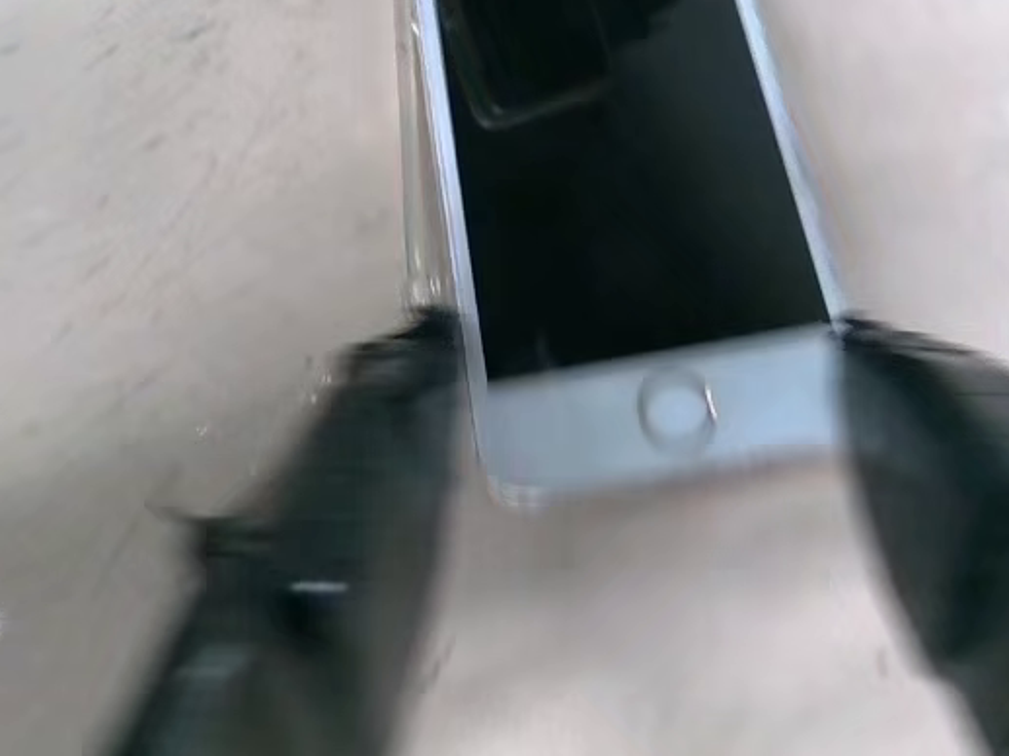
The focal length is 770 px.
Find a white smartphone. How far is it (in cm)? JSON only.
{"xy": [721, 351], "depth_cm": 11.4}
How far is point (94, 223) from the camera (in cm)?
13.0
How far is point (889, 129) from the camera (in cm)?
13.6
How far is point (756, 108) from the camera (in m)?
0.130
